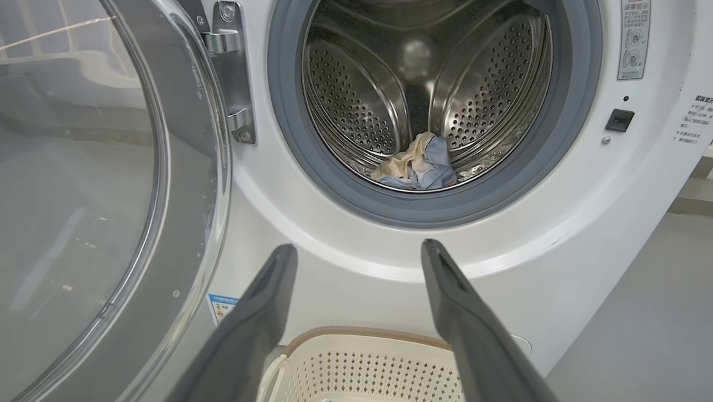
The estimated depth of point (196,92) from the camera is 18.2 cm.
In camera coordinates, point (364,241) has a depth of 42.1 cm.
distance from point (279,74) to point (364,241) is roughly 22.8 cm
